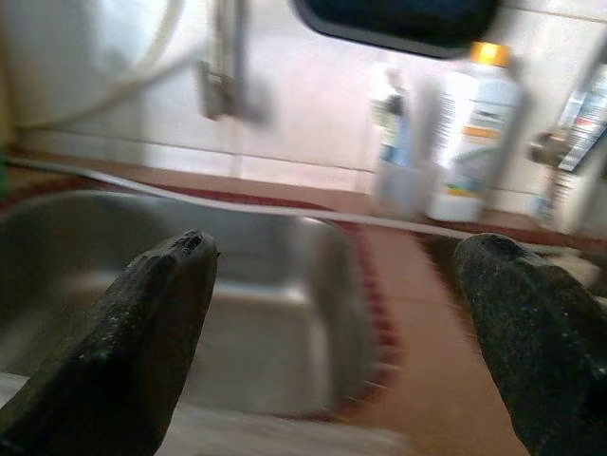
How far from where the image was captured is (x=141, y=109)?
0.544 metres

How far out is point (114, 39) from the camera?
50.6 centimetres

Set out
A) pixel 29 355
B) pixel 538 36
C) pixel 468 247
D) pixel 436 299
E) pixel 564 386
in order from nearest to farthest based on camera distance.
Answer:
pixel 564 386 → pixel 468 247 → pixel 436 299 → pixel 29 355 → pixel 538 36

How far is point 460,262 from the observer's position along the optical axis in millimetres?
100

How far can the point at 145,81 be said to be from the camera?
20.74 inches

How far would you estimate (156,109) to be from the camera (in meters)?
0.544

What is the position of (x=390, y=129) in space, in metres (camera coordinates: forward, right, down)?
(0.459, 0.109, -0.112)

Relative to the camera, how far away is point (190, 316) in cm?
8.1

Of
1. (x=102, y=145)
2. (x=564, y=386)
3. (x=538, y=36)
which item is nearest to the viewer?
(x=564, y=386)

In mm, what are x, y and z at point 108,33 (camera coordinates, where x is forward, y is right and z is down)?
(503, -255, -250)

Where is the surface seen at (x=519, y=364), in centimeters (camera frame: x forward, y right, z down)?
(7.3, 4.3, 2.8)

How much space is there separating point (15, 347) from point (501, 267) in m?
0.512

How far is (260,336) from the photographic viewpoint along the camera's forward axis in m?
0.500

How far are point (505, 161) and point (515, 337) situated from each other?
0.577 metres

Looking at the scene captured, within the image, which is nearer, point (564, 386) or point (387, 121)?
point (564, 386)

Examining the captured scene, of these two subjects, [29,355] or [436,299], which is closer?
[436,299]

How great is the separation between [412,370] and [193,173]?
1.414ft

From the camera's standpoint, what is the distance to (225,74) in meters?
0.504

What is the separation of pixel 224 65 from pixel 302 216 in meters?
0.224

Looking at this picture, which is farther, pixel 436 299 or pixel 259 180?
pixel 259 180

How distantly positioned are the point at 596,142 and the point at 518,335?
54.9 cm

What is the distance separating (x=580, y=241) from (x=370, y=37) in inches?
16.52

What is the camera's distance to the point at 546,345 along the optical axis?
6.6cm
